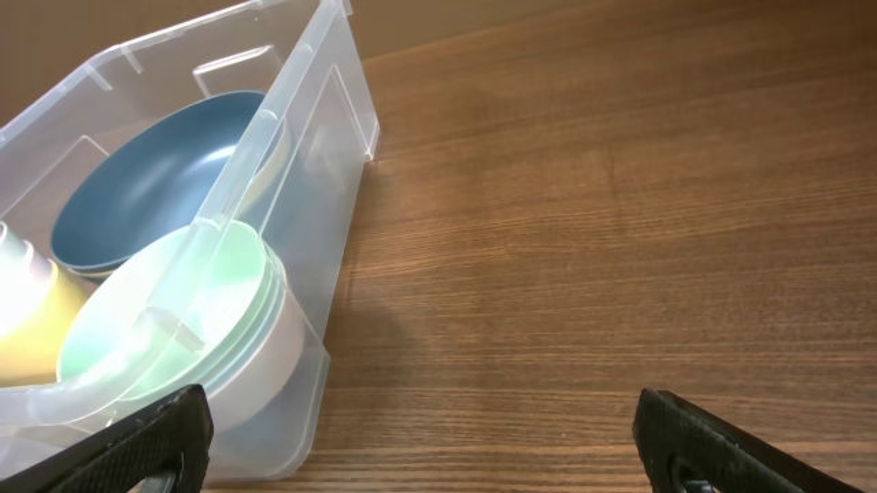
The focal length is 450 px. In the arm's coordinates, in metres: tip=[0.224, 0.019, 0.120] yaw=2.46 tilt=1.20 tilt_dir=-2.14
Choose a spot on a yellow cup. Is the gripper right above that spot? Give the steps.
Yellow cup: pixel (32, 343)
Spot straight below the gripper: below the picture
Gap right in the picture ≈ -0.242 m
Gap up in the picture ≈ 0.084 m
Picture right, in the arm's axes = (cos(yaw), sin(yaw)) = (cos(2.46), sin(2.46)) = (-0.777, 0.630)
Picture up, in the arm's axes = (-sin(yaw), cos(yaw)) = (-0.630, -0.777)
Move = gap right × picture right + gap up × picture up = -0.242 × (-0.777, 0.630) + 0.084 × (-0.630, -0.777) = (0.135, -0.218) m
Target = tip + move = (0.224, 0.019) + (0.135, -0.218) = (0.359, -0.199) m
Distance to move = √(0.135² + (-0.218)²) = 0.256 m
Lined up (within 0.02 m)? 0.256 ≥ 0.02, so no
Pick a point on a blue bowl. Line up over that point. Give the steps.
Blue bowl: pixel (134, 200)
Spot straight below the gripper: below the picture
Gap right in the picture ≈ -0.314 m
Gap up in the picture ≈ 0.267 m
Picture right, in the arm's axes = (cos(yaw), sin(yaw)) = (cos(2.46), sin(2.46)) = (-0.777, 0.630)
Picture up, in the arm's axes = (-sin(yaw), cos(yaw)) = (-0.630, -0.777)
Move = gap right × picture right + gap up × picture up = -0.314 × (-0.777, 0.630) + 0.267 × (-0.630, -0.777) = (0.076, -0.405) m
Target = tip + move = (0.224, 0.019) + (0.076, -0.405) = (0.300, -0.386) m
Distance to move = √(0.076² + (-0.405)²) = 0.412 m
Lined up already (within 0.02 m)? 0.412 ≥ 0.02, so no
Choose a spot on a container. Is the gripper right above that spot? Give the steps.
Container: pixel (272, 47)
Spot straight below the gripper: below the picture
Gap right in the picture ≈ -0.175 m
Gap up in the picture ≈ 0.384 m
Picture right, in the arm's axes = (cos(yaw), sin(yaw)) = (cos(2.46), sin(2.46)) = (-0.777, 0.630)
Picture up, in the arm's axes = (-sin(yaw), cos(yaw)) = (-0.630, -0.777)
Move = gap right × picture right + gap up × picture up = -0.175 × (-0.777, 0.630) + 0.384 × (-0.630, -0.777) = (-0.106, -0.409) m
Target = tip + move = (0.224, 0.019) + (-0.106, -0.409) = (0.118, -0.390) m
Distance to move = √((-0.106)² + (-0.409)²) = 0.423 m
Lined up (within 0.02 m)? 0.423 ≥ 0.02, so no
